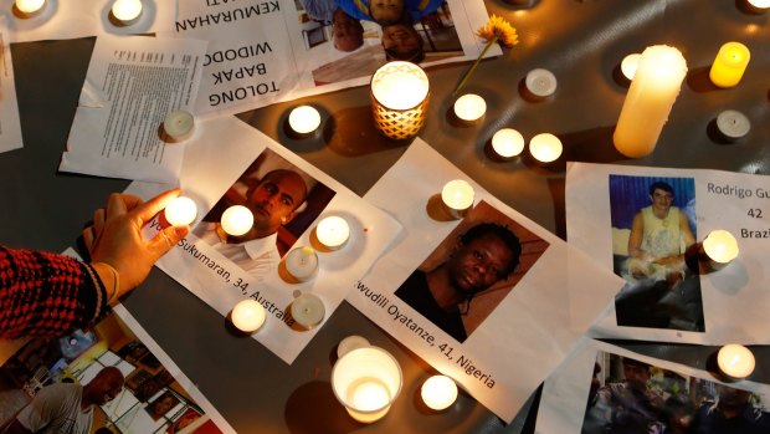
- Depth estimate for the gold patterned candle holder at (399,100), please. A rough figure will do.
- 1156 millimetres
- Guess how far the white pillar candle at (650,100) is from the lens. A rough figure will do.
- 1078 millimetres
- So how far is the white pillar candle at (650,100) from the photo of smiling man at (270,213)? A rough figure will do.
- 411 millimetres
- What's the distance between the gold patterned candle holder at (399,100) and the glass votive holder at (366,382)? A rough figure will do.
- 310 millimetres
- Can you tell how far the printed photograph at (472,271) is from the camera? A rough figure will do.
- 1098 millimetres
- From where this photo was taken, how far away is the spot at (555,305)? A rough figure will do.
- 1079 millimetres
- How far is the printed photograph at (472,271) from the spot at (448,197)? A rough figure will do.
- 83 millimetres
